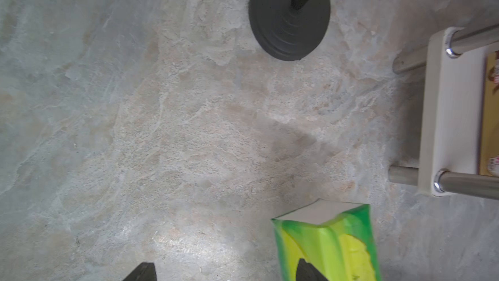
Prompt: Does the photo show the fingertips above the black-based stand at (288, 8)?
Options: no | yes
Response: no

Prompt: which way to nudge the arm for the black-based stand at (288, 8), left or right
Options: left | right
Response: right

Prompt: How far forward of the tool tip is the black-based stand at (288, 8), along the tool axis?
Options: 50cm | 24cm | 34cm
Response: 24cm

